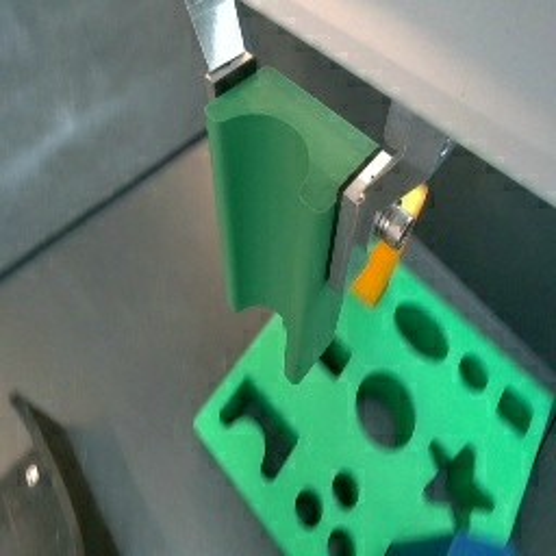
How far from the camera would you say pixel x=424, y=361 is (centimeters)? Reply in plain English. Pixel x=424, y=361 appears at a camera distance of 31.5 cm.
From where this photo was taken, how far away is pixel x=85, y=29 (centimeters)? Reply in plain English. Seen from the camera, pixel x=85, y=29 lies at a depth of 42.1 cm.
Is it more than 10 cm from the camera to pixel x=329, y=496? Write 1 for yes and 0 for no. 1
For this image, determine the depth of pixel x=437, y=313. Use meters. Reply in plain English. Looking through the camera, pixel x=437, y=313 is about 0.336 m away.
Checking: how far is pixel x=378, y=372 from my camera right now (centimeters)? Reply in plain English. Pixel x=378, y=372 is at a depth of 31.2 cm.
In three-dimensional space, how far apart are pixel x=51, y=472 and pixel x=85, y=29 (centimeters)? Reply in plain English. The straight-line distance between pixel x=51, y=472 and pixel x=85, y=29 is 38.8 cm.
